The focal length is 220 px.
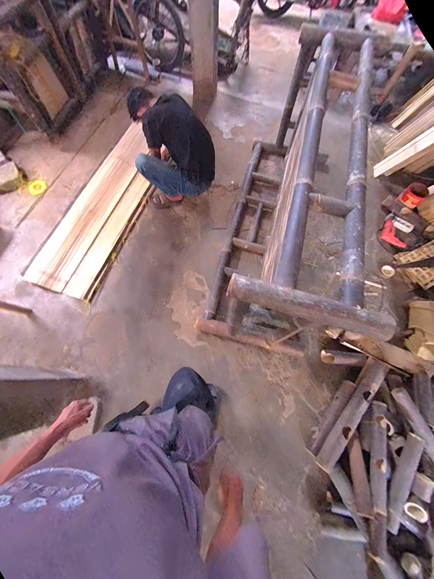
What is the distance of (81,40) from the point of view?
176.0cm

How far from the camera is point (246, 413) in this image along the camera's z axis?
1.280 meters

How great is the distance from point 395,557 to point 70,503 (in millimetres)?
1570

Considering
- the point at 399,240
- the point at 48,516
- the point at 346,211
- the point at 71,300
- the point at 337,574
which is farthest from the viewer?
the point at 399,240

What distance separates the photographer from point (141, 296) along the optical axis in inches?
57.86

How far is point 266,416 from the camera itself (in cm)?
124.8

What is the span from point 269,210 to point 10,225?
194.1 centimetres

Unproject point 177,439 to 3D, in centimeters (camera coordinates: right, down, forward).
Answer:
(-7.3, 27.9, 40.9)

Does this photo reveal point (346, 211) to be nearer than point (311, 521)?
Yes

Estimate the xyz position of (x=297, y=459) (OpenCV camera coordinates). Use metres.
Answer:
(0.427, 0.903, 1.170)

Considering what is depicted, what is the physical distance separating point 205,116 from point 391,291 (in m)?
2.155

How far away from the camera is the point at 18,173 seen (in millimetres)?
1760

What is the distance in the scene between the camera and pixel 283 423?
4.036ft

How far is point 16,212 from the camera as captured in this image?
1659 millimetres

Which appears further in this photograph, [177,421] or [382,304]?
[382,304]

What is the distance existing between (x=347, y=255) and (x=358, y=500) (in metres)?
1.133

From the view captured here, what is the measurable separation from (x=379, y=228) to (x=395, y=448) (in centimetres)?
141.0

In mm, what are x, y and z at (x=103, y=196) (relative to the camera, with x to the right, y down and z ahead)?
(-856, -700, 1650)

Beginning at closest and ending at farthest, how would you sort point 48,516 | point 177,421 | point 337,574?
point 48,516
point 177,421
point 337,574

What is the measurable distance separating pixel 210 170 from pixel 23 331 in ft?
5.260

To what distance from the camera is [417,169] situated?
1758 millimetres

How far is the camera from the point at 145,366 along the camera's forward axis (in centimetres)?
130.2

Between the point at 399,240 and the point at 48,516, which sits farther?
the point at 399,240
